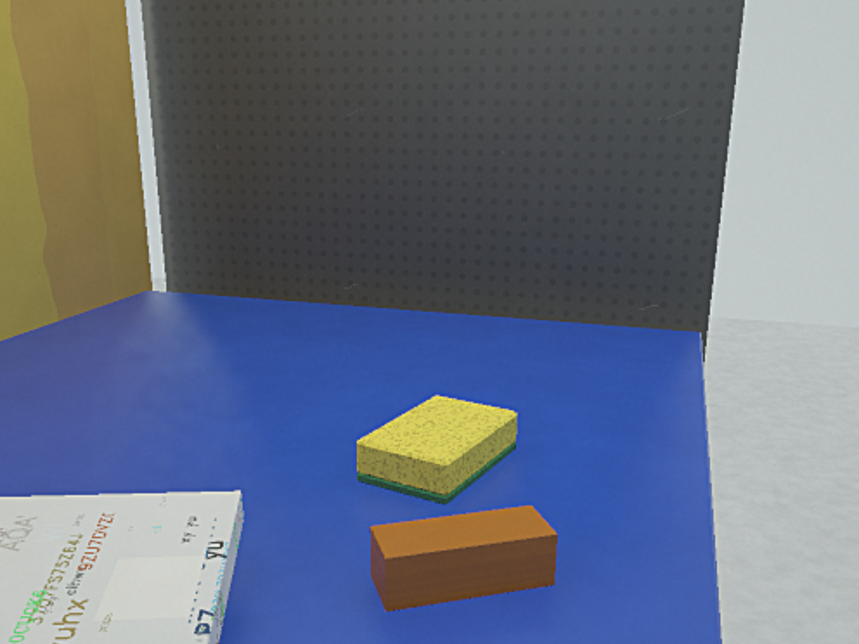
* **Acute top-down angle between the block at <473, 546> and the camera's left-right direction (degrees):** 17
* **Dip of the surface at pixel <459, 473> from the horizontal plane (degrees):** 89
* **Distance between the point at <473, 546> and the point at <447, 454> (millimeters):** 118
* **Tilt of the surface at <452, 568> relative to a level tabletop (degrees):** 90
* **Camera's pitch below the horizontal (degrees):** 14
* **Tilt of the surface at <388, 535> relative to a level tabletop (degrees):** 0
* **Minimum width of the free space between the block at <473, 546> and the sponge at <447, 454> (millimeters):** 70
